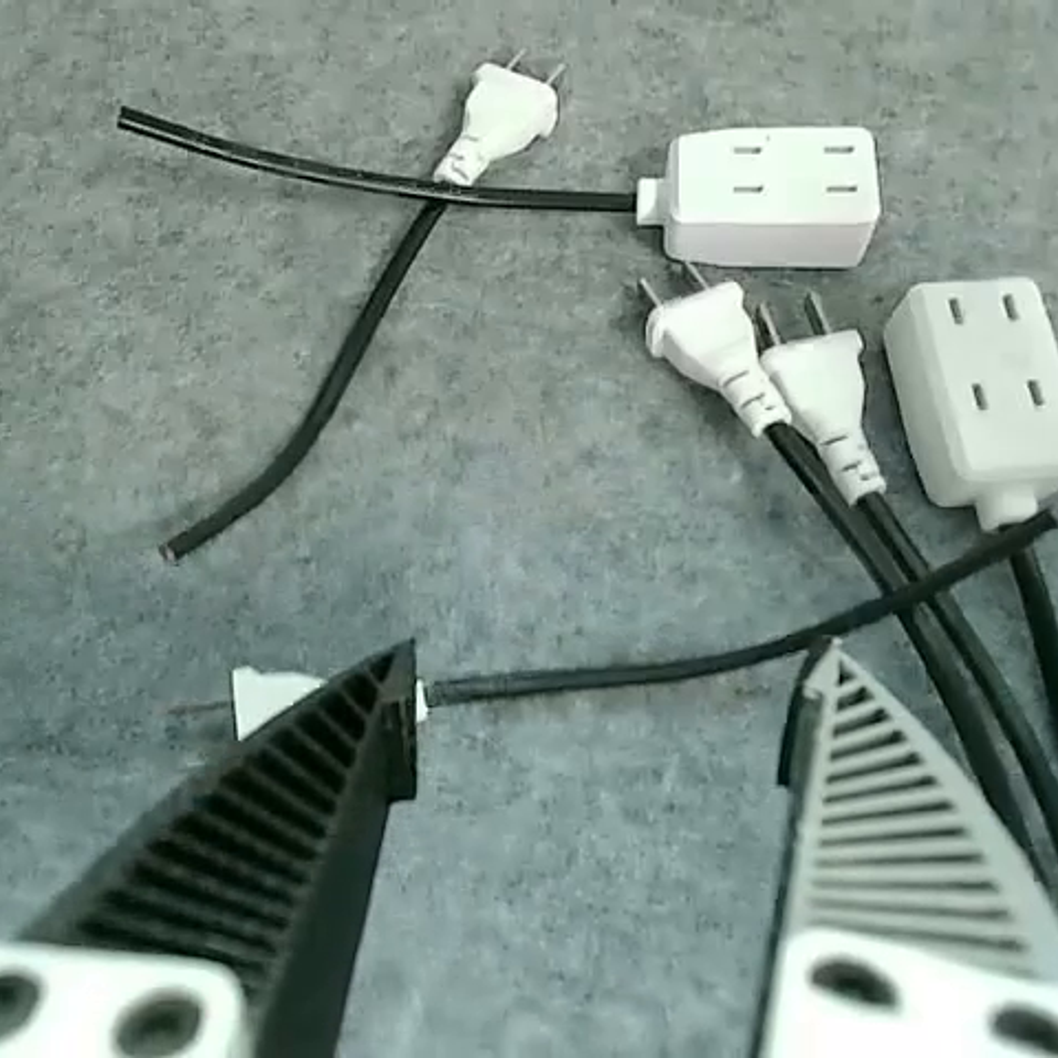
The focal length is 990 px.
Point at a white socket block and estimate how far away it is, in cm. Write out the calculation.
Pixel: (986, 384)
Endpoints: (952, 283), (1019, 516)
Apparent size = √((1019 − 952)² + (516 − 283)²) = 242 px
Physical size ≈ 5.7 cm
Depth = focal length × physical size / apparent size = 990 × 5.7 / 242 = 23.3 cm
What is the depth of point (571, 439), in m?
0.236
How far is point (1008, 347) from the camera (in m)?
0.223
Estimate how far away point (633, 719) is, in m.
0.210
